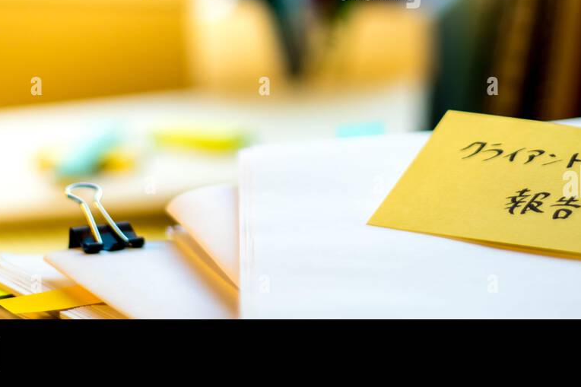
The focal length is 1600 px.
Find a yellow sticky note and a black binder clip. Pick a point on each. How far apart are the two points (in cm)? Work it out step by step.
Yellow sticky note: pixel (550, 188), depth ≈ 40.8 cm
Black binder clip: pixel (98, 232), depth ≈ 43.5 cm
Gap in the image plane ≈ 12.1 cm
Depth gap = 43.5 − 40.8 = 2.7 cm
Distance = √(gap in the image plane² + depth gap²) = √(12.1² + 2.7²) = 12.4 cm
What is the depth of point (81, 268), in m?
0.412
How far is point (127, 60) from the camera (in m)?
1.325
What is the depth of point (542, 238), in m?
0.391
